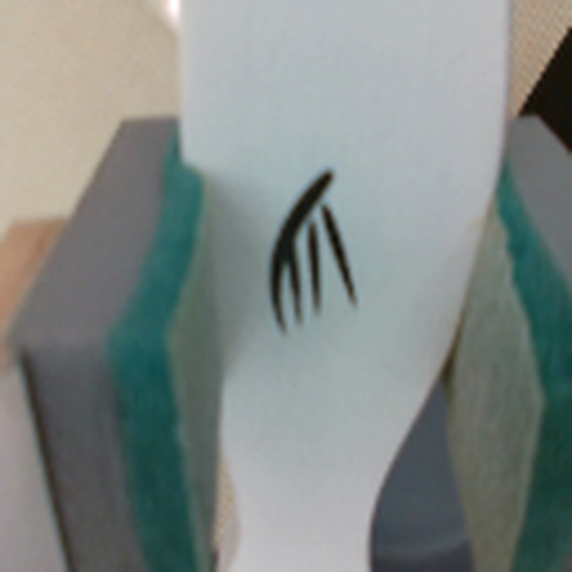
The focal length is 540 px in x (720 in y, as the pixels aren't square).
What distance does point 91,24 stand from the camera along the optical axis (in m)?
0.154

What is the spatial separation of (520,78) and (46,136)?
5.53 inches

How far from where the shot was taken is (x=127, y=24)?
0.503 feet

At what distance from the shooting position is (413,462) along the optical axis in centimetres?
19.8

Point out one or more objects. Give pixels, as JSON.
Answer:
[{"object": "small white shaker", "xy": [337, 136]}]

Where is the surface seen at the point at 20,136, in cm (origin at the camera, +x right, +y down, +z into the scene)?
(-7.9, -3.5, 16.3)

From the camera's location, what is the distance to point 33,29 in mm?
154

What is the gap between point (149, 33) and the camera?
154mm

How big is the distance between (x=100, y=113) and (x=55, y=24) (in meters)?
0.021

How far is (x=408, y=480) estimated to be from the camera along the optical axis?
0.659ft

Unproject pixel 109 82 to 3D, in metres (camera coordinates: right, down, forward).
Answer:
(-0.051, -0.045, 0.158)

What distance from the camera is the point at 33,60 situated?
157mm

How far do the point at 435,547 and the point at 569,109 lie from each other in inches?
4.96

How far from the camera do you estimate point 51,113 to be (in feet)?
0.529

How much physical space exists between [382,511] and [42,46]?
0.536 feet
